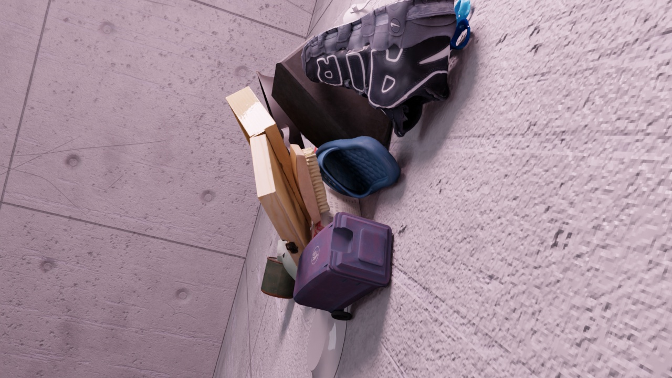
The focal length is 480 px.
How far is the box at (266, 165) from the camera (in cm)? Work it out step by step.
Opposite edges: (241, 89), (298, 265)
Physical span ≈ 30.4 cm
Apparent span = √((298 − 241)² + (265 − 89)²) = 185 px
Depth = focal length × physical span ÷ apparent span = 480 × 30.4 ÷ 185 = 78.9 cm
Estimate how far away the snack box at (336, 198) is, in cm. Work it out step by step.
Opposite edges: (313, 147), (318, 231)
Physical span ≈ 14.8 cm
Apparent span = √((318 − 313)² + (231 − 147)²) = 84 px
Depth = focal length × physical span ÷ apparent span = 480 × 14.8 ÷ 84 = 84.6 cm
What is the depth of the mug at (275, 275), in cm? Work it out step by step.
Opposite edges: (276, 258), (267, 295)
Physical span ≈ 8.9 cm
Apparent span = √((276 − 267)² + (295 − 258)²) = 38 px
Depth = focal length × physical span ÷ apparent span = 480 × 8.9 ÷ 38 = 112.4 cm
